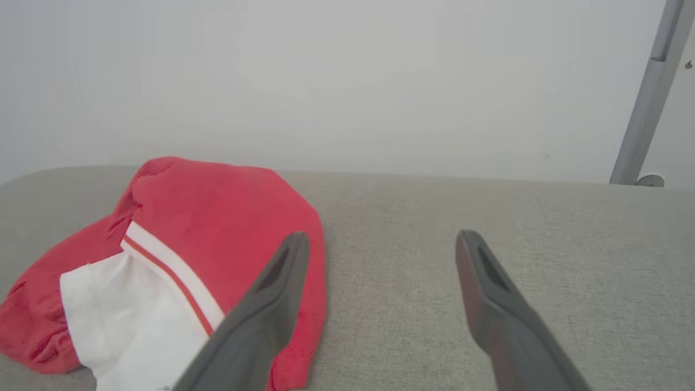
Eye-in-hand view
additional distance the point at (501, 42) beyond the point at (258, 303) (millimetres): 387
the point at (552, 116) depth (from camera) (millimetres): 509
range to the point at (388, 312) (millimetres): 267
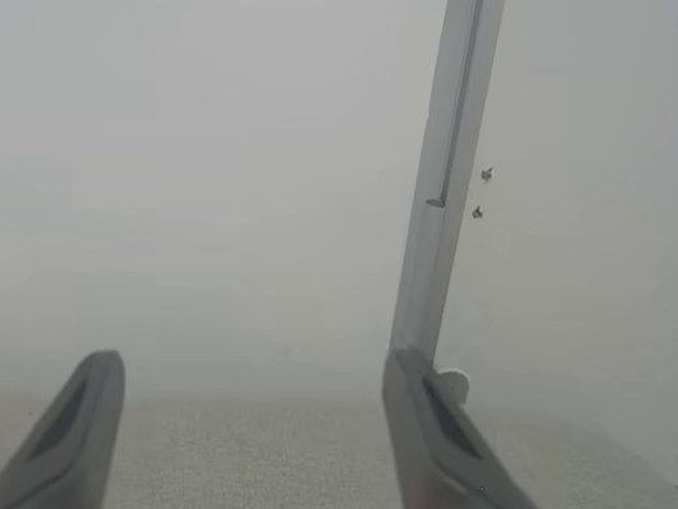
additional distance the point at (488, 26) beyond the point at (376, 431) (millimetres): 118
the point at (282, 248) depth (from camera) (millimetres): 582
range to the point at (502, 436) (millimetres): 466
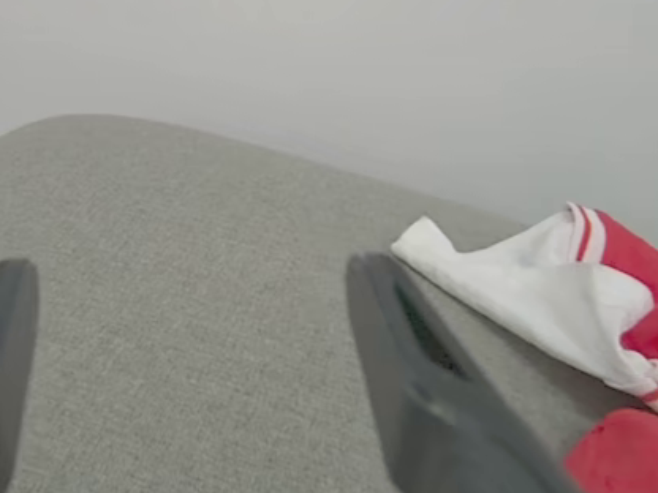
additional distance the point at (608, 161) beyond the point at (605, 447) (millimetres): 345
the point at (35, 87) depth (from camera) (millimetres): 696
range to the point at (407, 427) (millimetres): 85
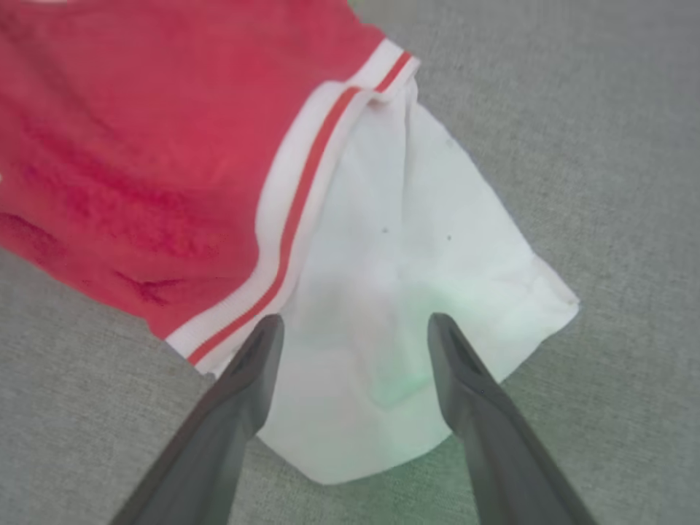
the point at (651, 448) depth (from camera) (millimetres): 133
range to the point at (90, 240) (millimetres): 105
